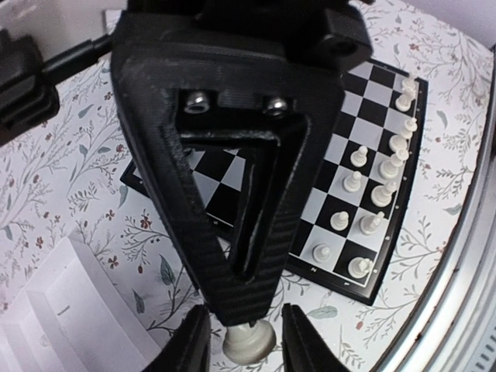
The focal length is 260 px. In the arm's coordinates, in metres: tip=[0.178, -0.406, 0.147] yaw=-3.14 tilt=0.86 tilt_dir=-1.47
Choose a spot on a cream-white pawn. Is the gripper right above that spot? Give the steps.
Cream-white pawn: pixel (249, 344)
Spot straight below the gripper: (246, 316)
Offset right in the picture ≈ 0.002 m
Offset up in the picture ≈ -0.010 m
Picture right, in the arm's axes = (cos(yaw), sin(yaw)) = (cos(-3.14), sin(-3.14)) = (-1.000, -0.002)
Picture up, in the arm's axes = (-sin(yaw), cos(yaw)) = (0.002, -1.000)
Move = offset right · picture right + offset up · picture up = 0.002 · (-1.000, -0.002) + (-0.010) · (0.002, -1.000) = (-0.002, 0.010) m
Target = tip + move = (0.178, -0.406) + (-0.002, 0.010) = (0.176, -0.396) m
Length of the move = √((-0.002)² + 0.010²) = 0.010 m
Lined up (within 0.02 m)? 0.010 < 0.02, so yes
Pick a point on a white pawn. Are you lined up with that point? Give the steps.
White pawn: pixel (381, 195)
Spot straight below the gripper: (246, 316)
Offset right in the picture ≈ 0.109 m
Offset up in the picture ≈ 0.085 m
Picture right, in the arm's axes = (cos(yaw), sin(yaw)) = (cos(-3.14), sin(-3.14)) = (-1.000, -0.002)
Picture up, in the arm's axes = (-sin(yaw), cos(yaw)) = (0.002, -1.000)
Move = offset right · picture right + offset up · picture up = 0.109 · (-1.000, -0.002) + 0.085 · (0.002, -1.000) = (-0.109, -0.085) m
Target = tip + move = (0.178, -0.406) + (-0.109, -0.085) = (0.069, -0.491) m
Length of the move = √((-0.109)² + (-0.085)²) = 0.138 m
Lined up (within 0.02 m)? 0.138 ≥ 0.02, so no
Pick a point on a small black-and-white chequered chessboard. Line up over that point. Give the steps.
Small black-and-white chequered chessboard: pixel (370, 119)
Spot straight below the gripper: (246, 316)
Offset right in the picture ≈ 0.120 m
Offset up in the picture ≈ 0.173 m
Picture right, in the arm's axes = (cos(yaw), sin(yaw)) = (cos(-3.14), sin(-3.14)) = (-1.000, -0.002)
Picture up, in the arm's axes = (-sin(yaw), cos(yaw)) = (0.002, -1.000)
Move = offset right · picture right + offset up · picture up = 0.120 · (-1.000, -0.002) + 0.173 · (0.002, -1.000) = (-0.120, -0.173) m
Target = tip + move = (0.178, -0.406) + (-0.120, -0.173) = (0.058, -0.579) m
Length of the move = √((-0.120)² + (-0.173)²) = 0.211 m
Already lined up (within 0.02 m)? 0.211 ≥ 0.02, so no
